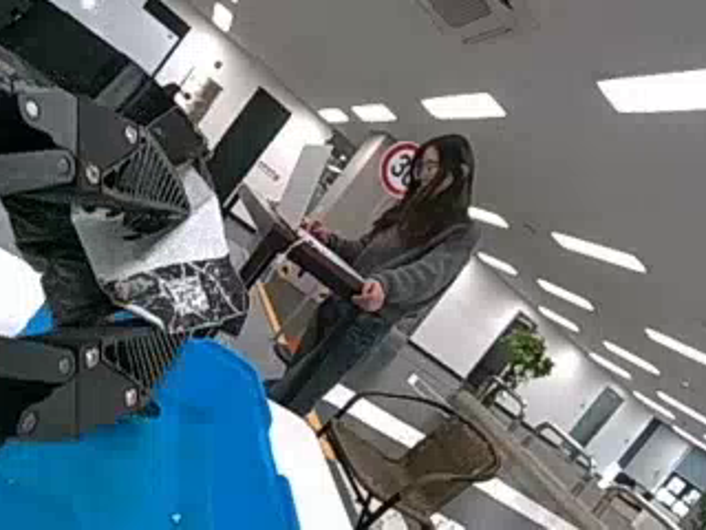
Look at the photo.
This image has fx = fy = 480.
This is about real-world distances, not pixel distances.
Q1. Calculate the distance from pixel 365,204 to pixel 550,334.
A1. Roughly 12.1 feet.

Q2. How far is it from pixel 219,93 over to pixel 199,475?
A2. Somewhere around 22.8 feet.

Q3. Say the depth of pixel 550,334.
A3. About 24.2 feet from the camera.

Q4. Where along the depth axis is pixel 199,475, counting from the camera?
A4. I'd estimate 1.5 feet.

Q5. What's the length of the vector from pixel 292,442 to pixel 674,126?
A5. That's roughly 10.3 feet.

